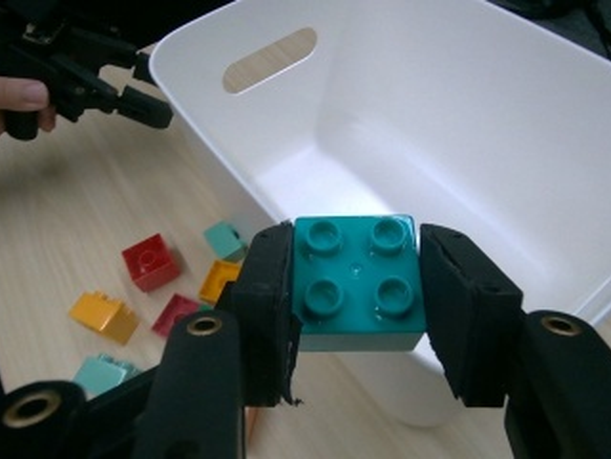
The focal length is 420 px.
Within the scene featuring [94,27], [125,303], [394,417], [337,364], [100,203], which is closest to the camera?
[394,417]

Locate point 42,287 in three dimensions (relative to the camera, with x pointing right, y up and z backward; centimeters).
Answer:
(-20.8, -4.6, -33.5)

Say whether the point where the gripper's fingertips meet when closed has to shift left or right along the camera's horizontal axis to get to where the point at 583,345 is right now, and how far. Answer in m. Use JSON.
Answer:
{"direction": "right", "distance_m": 0.029}

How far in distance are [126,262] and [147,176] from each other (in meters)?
0.108

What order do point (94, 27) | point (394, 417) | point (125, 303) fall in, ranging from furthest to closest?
point (94, 27), point (125, 303), point (394, 417)

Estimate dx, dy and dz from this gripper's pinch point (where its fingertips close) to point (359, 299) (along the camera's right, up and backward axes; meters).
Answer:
(0.000, -0.010, 0.017)

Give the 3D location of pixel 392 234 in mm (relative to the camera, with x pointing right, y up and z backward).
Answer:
(22, -1, -105)

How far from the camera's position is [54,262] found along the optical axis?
347mm

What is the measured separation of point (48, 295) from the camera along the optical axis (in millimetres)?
330

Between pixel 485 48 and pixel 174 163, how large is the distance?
28.1 cm

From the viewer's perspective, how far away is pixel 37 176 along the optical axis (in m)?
0.405

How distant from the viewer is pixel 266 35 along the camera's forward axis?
28.6 centimetres

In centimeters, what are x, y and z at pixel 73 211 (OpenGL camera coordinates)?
(-20.7, 1.6, -37.6)

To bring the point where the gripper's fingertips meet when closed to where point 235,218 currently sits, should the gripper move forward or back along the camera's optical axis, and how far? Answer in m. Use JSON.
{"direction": "forward", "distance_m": 0.185}

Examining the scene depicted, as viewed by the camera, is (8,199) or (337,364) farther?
(8,199)

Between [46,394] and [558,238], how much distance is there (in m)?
0.304

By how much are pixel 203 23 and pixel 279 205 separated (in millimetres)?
151

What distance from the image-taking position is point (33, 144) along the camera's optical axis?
1.414ft

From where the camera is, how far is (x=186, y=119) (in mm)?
204

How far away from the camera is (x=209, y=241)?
1.071 ft

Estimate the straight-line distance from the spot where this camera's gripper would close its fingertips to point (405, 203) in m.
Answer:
0.241

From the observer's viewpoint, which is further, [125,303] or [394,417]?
[125,303]

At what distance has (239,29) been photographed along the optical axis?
0.892ft

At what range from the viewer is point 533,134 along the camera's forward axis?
25.8 cm

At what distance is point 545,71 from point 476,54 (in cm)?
4.7

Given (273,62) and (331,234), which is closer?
(331,234)

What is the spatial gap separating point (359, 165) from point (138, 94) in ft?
0.616
